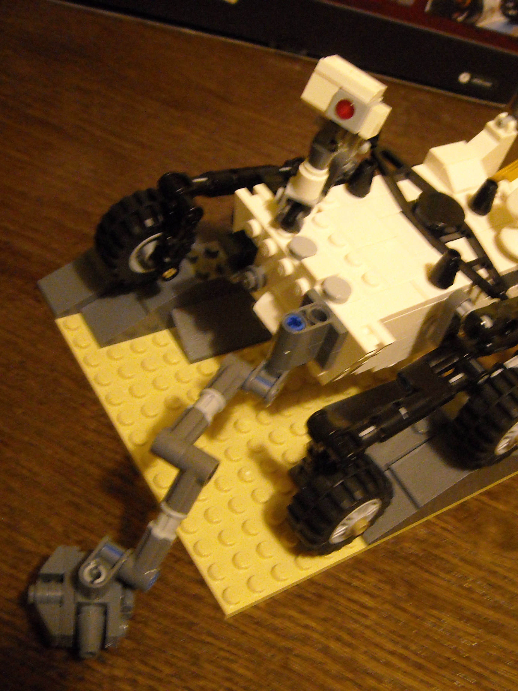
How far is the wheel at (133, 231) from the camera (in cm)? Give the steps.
Edge pixels: (136, 191), (136, 285)
Real size ≈ 2.9 cm
Size in the image = 285 - 191 = 94 px
Focal length ≈ 930 px
Depth = focal length · real size / size in the image = 930 · 2.9 / 94 = 28.7 cm
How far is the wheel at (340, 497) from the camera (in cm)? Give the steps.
Edge pixels: (290, 503), (389, 503)
Real size ≈ 2.8 cm
Size in the image = 389 - 290 = 99 px
Depth = focal length · real size / size in the image = 930 · 2.8 / 99 = 26.3 cm
